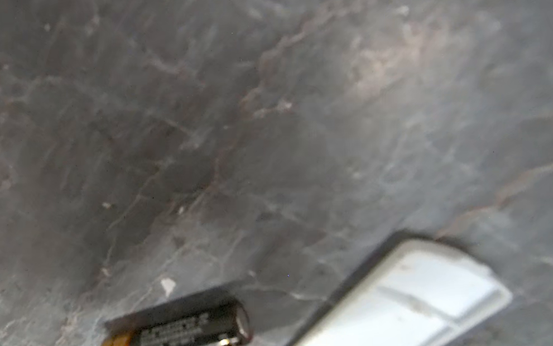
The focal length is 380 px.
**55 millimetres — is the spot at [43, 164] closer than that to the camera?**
No.

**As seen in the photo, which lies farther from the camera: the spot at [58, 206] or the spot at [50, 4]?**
That's the spot at [58, 206].

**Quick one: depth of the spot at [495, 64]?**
About 74 millimetres from the camera.

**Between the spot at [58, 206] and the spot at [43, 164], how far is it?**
They're about 11 millimetres apart.

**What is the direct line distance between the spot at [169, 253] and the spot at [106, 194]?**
About 21 millimetres apart.

